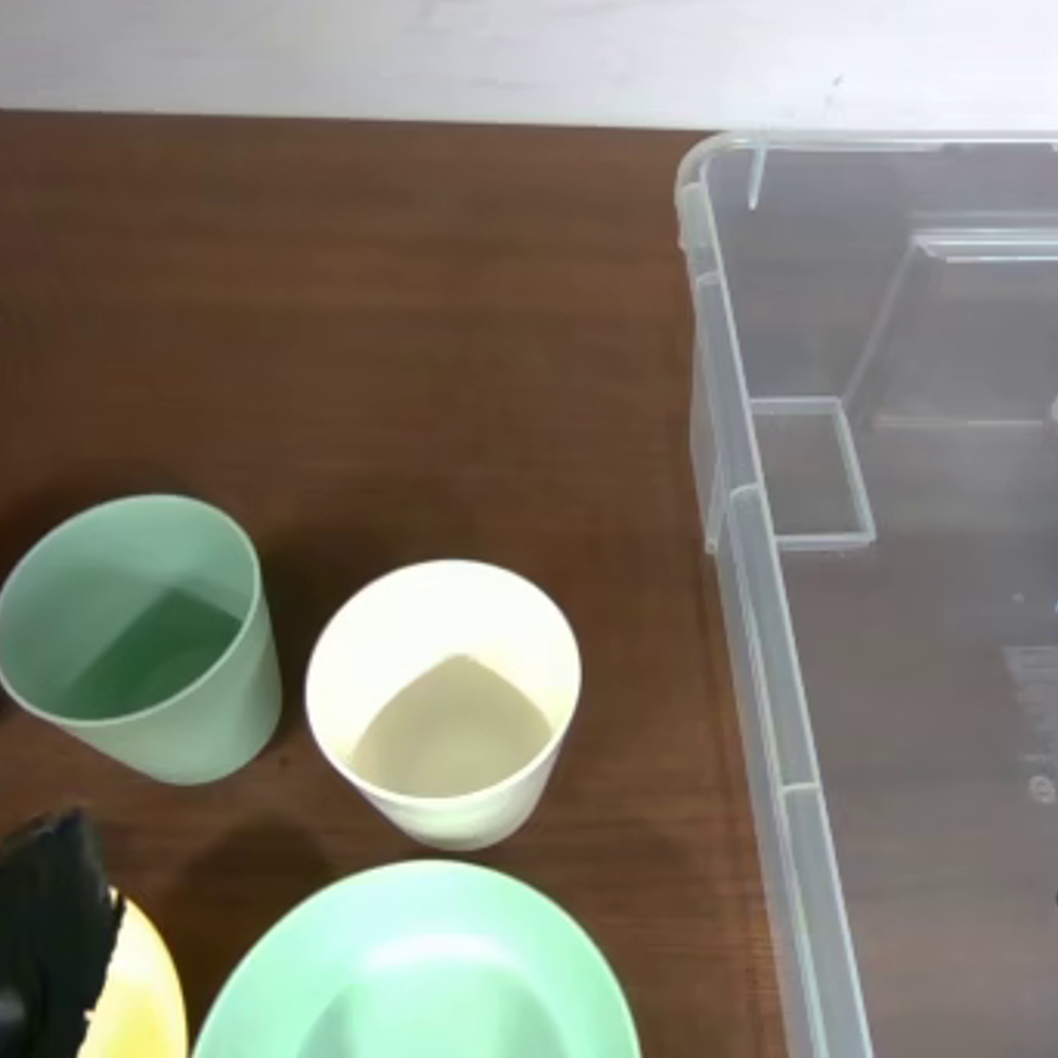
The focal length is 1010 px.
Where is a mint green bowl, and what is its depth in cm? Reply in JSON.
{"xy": [419, 969], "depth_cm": 31.6}
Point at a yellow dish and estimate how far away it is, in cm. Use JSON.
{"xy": [140, 991], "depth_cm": 29.3}
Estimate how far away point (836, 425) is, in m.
0.456
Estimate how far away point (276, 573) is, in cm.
40.4
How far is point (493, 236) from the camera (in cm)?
52.4
